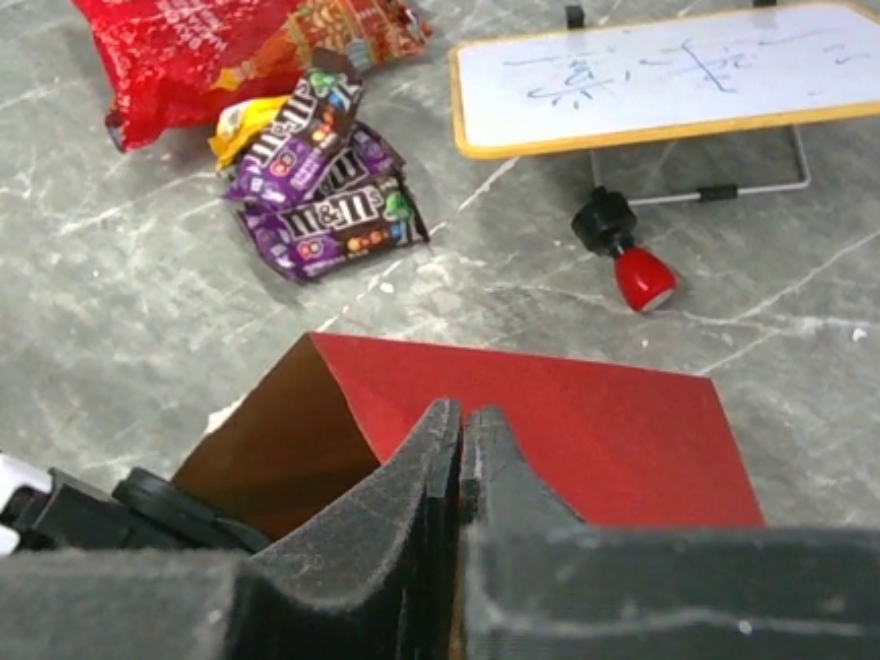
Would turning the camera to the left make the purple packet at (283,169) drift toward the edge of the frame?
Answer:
no
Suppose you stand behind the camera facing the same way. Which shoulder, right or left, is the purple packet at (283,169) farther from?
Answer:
right
